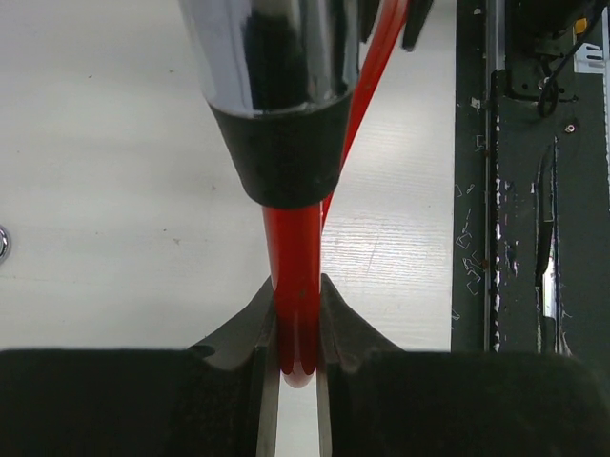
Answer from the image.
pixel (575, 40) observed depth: 401mm
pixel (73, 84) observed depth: 361mm
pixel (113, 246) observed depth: 342mm
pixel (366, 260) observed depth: 357mm
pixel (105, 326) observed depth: 332mm
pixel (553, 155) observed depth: 383mm
